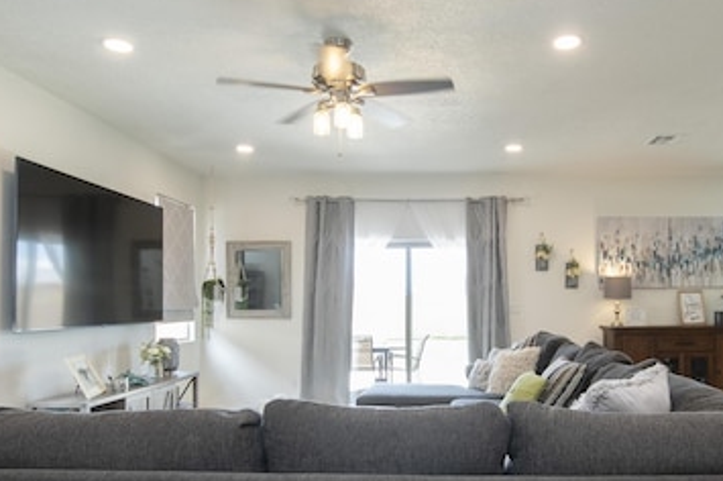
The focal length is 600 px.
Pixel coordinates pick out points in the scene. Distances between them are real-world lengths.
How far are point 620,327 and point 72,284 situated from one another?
4.75 m

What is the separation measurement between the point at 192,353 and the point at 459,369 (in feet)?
9.17

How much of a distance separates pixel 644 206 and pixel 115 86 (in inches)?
202

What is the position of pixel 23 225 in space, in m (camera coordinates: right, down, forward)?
(-1.94, -0.06, 3.74)

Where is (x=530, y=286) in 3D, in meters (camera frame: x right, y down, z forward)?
(1.83, 0.50, 6.23)

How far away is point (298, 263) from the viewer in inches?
257

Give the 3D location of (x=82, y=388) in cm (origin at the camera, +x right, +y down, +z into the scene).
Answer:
(-175, 95, 392)

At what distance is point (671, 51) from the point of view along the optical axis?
10.7 ft

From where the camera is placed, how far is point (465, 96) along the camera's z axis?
4.05m

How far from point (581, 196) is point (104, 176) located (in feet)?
15.0

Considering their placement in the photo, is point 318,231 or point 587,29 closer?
point 587,29

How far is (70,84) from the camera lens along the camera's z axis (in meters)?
4.10

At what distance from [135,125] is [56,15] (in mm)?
1797

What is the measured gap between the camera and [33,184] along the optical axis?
12.5 feet

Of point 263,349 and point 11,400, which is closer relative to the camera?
point 11,400

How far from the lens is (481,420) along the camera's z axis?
1.48m

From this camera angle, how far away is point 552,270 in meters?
6.24

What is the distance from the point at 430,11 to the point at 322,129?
0.78m

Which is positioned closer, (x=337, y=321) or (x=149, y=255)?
(x=149, y=255)

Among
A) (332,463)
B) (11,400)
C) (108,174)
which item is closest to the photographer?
(332,463)

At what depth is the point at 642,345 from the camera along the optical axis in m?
5.62

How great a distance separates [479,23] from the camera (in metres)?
3.02

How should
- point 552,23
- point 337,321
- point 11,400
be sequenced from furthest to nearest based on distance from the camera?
point 337,321
point 11,400
point 552,23
